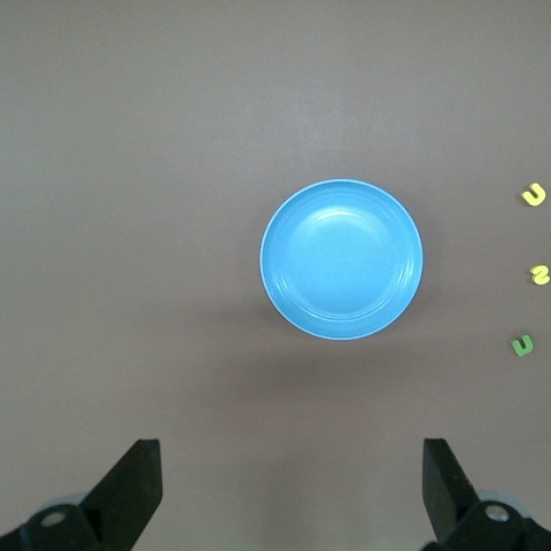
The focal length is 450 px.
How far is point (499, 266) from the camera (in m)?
0.571
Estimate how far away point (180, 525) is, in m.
0.626
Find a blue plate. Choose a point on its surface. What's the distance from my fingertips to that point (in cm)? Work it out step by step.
Where the fingertips would meet: pixel (293, 448), depth: about 16.4 cm
Blue plate: pixel (341, 261), depth: about 56.2 cm
Ahead = object depth - fingertip depth = 56.2 - 16.4 = 39.8 cm
Right of the fingertips: about 3.5 cm
Down from the fingertips: about -8.7 cm
Straight-line distance = sqrt(ahead^2 + right^2 + down^2) = sqrt(39.8^2 + 3.5^2 + (-8.7)^2) = 40.9 cm
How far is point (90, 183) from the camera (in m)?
0.549
